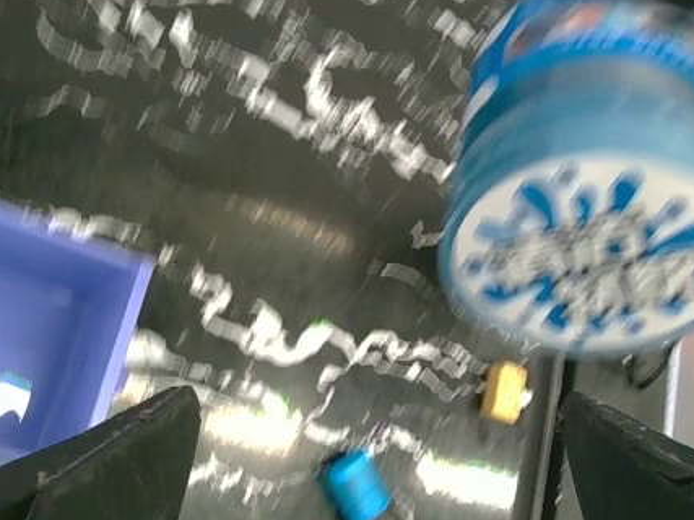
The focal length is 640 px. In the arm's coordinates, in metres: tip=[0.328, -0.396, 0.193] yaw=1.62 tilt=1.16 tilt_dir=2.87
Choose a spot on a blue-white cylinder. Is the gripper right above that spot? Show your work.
Blue-white cylinder: at (605, 225)
Where the gripper would land: (158, 420)
Gap right in the picture ≈ 0.016 m
Gap up in the picture ≈ 0.032 m
Picture right, in the arm's axes = (cos(yaw), sin(yaw)) = (cos(1.62), sin(1.62)) = (-0.049, 0.999)
Picture up, in the arm's axes = (-sin(yaw), cos(yaw)) = (-0.999, -0.049)
Move = gap right × picture right + gap up × picture up = 0.016 × (-0.049, 0.999) + 0.032 × (-0.999, -0.049) = (-0.033, 0.014) m
Target = tip + move = (0.328, -0.396) + (-0.033, 0.014) = (0.295, -0.382) m
Distance to move = √((-0.033)² + 0.014²) = 0.036 m
Lined up (within 0.02 m)? 0.036 ≥ 0.02, so no
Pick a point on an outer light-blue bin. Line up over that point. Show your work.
Outer light-blue bin: at (2, 319)
Where the gripper would land: (158, 420)
Gap right in the picture ≈ -0.066 m
Gap up in the picture ≈ 0.037 m
Picture right, in the arm's axes = (cos(yaw), sin(yaw)) = (cos(1.62), sin(1.62)) = (-0.049, 0.999)
Picture up, in the arm's axes = (-sin(yaw), cos(yaw)) = (-0.999, -0.049)
Move = gap right × picture right + gap up × picture up = -0.066 × (-0.049, 0.999) + 0.037 × (-0.999, -0.049) = (-0.034, -0.068) m
Target = tip + move = (0.328, -0.396) + (-0.034, -0.068) = (0.294, -0.464) m
Distance to move = √((-0.034)² + (-0.068)²) = 0.076 m
Lined up to begin with (within 0.02 m)? 0.076 ≥ 0.02, so no
